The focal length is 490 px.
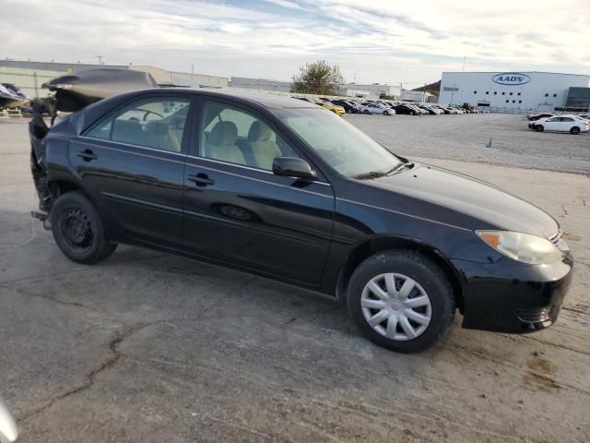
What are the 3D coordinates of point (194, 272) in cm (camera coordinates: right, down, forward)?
(-93, 48, 460)

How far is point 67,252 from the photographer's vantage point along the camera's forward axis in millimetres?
4582

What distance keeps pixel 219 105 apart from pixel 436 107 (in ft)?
248

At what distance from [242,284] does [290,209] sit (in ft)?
3.92

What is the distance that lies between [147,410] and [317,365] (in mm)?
1063

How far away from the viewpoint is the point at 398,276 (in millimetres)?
3189

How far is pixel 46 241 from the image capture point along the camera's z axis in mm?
5254

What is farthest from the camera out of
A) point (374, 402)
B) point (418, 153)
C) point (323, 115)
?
point (418, 153)

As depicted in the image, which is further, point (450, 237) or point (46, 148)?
point (46, 148)

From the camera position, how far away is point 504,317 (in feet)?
10.1

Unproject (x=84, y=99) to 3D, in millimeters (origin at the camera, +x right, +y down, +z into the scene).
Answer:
(-2171, -1259, 5086)

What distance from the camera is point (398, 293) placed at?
10.5ft

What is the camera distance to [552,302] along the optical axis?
307 cm

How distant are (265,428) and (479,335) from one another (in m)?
1.92

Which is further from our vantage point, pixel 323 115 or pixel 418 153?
pixel 418 153

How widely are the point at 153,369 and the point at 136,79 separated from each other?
160 inches

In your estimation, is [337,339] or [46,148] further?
[46,148]

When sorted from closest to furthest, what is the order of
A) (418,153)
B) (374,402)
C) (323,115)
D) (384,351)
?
(374,402), (384,351), (323,115), (418,153)

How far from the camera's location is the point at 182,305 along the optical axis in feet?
12.8

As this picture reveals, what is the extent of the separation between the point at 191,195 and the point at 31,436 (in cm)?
195

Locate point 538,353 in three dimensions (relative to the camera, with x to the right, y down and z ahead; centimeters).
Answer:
(170, 92, 344)

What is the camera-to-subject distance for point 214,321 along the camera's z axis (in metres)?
3.64

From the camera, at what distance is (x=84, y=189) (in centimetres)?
434
